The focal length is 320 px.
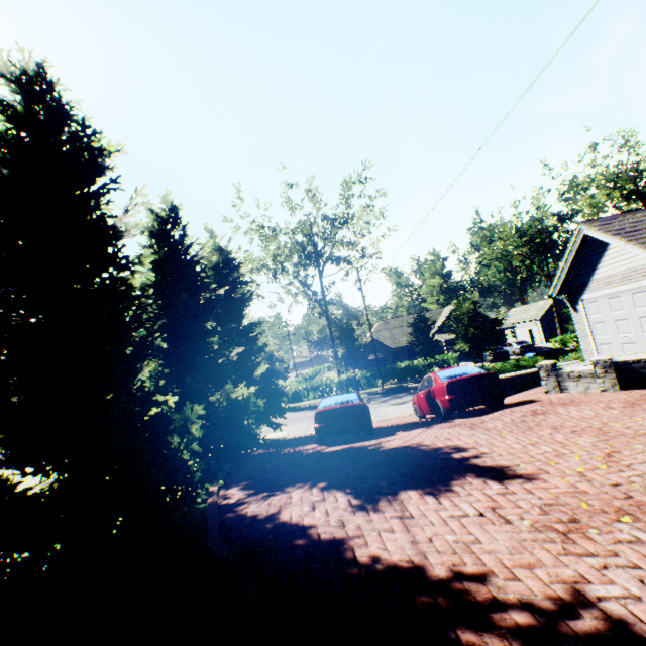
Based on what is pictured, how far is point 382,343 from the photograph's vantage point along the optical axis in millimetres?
42594

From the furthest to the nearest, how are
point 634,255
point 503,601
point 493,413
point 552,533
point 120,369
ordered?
point 634,255 → point 493,413 → point 120,369 → point 552,533 → point 503,601

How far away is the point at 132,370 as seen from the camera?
6.89m

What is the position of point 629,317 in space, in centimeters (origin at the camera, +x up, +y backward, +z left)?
(21, -1215, -1152)

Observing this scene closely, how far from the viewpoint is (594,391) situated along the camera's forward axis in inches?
346

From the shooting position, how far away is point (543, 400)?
906 centimetres

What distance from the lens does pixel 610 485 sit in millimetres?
4230

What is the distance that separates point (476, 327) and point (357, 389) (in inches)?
530

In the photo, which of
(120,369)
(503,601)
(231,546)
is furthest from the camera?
(120,369)

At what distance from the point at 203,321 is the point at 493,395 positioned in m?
9.83

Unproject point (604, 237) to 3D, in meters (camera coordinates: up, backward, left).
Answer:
(3.13, -11.85, -10.31)

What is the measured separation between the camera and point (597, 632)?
2385 mm

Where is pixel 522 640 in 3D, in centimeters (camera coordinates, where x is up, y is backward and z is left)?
(-240, -244, -151)

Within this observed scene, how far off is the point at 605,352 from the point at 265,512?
50.2 feet

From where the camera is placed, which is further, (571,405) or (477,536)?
(571,405)

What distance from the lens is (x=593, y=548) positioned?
126 inches

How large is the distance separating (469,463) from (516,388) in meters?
10.7

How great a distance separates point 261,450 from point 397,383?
21.5 m

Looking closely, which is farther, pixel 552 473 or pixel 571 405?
pixel 571 405

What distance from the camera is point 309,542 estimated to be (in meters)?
4.36

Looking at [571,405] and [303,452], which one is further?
[303,452]

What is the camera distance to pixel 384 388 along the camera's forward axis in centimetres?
3081

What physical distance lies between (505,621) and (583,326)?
51.5 feet
